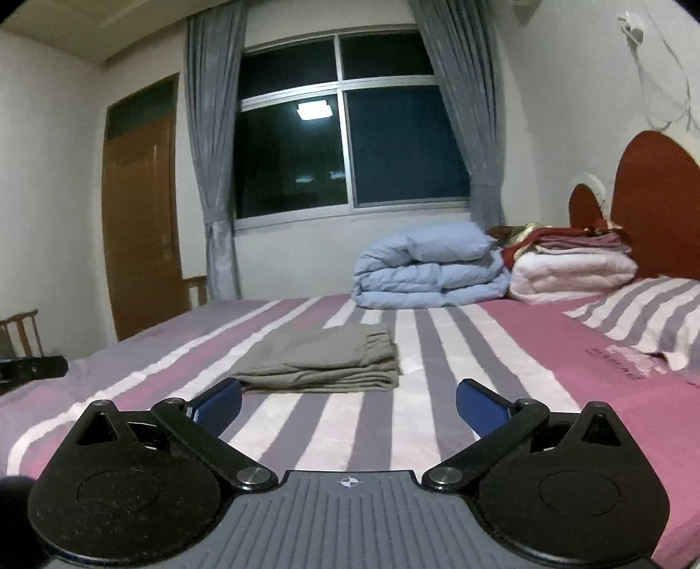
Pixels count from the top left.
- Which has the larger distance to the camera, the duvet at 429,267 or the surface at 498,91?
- the surface at 498,91
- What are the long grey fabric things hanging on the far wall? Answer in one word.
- Curtains
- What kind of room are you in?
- A bedroom
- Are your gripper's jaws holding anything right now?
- No, they're empty.
